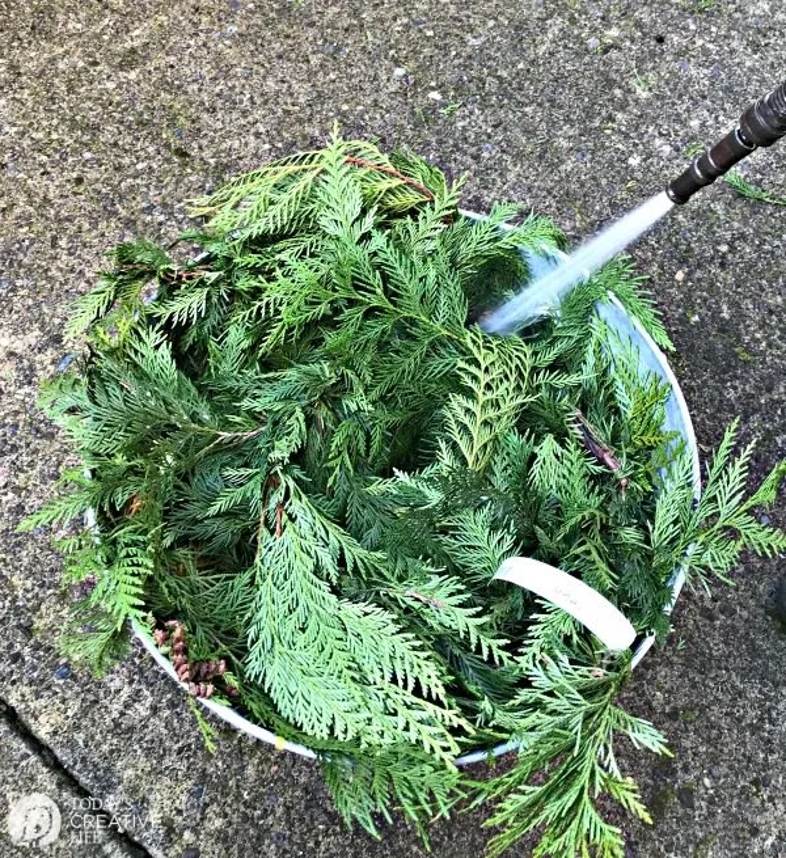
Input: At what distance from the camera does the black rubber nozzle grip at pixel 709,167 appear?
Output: 956 mm
